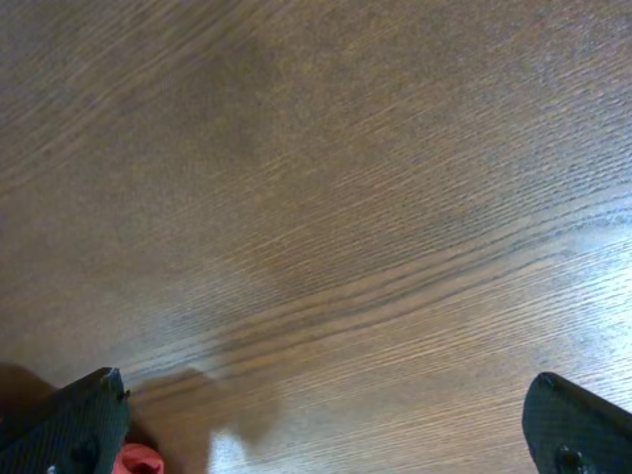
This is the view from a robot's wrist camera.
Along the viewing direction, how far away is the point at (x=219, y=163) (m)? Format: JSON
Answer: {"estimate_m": 0.242}
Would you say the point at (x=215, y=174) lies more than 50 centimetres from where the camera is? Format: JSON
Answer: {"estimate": false}
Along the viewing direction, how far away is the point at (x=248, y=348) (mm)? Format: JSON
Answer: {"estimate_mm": 274}
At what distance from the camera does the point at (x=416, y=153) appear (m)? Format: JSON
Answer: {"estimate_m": 0.214}
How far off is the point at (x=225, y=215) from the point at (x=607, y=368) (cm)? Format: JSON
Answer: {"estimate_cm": 22.5}
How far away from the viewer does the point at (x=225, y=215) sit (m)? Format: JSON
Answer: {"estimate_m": 0.250}
